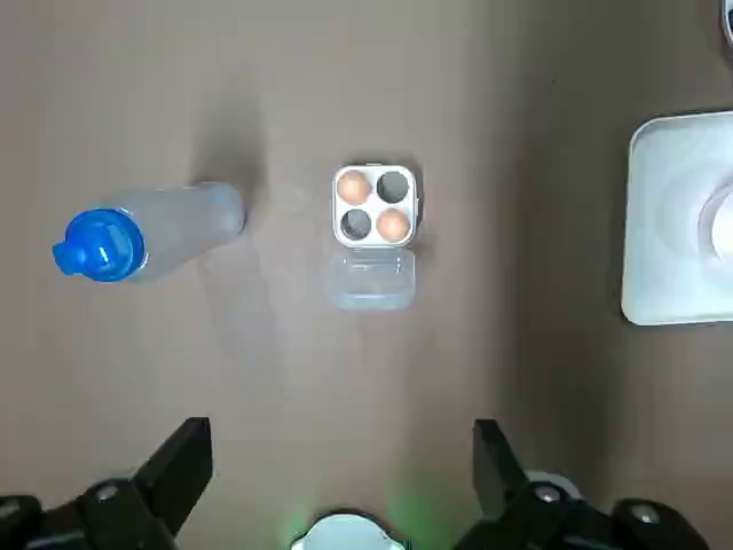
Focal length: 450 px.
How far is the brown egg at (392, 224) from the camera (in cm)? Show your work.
Real size ≈ 4.0 cm
Edges: (382, 214), (405, 237)
Apparent size = √((405 - 382)² + (237 - 214)²) = 33 px
Distance from the camera = focal length · real size / apparent size = 450 · 4.0 / 33 = 54.5 cm
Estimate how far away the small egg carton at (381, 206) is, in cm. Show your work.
Real size ≈ 10.7 cm
Edges: (332, 206), (417, 206)
Apparent size = 417 - 332 = 85 px
Distance from the camera = focal length · real size / apparent size = 450 · 10.7 / 85 = 56.6 cm
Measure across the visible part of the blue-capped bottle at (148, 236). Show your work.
Real size ≈ 8.4 cm
Edges: (144, 190), (153, 278)
Apparent size = √((153 - 144)² + (278 - 190)²) = 88 px
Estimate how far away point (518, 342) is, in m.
0.625
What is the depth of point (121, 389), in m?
0.686
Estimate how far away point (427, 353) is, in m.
0.639
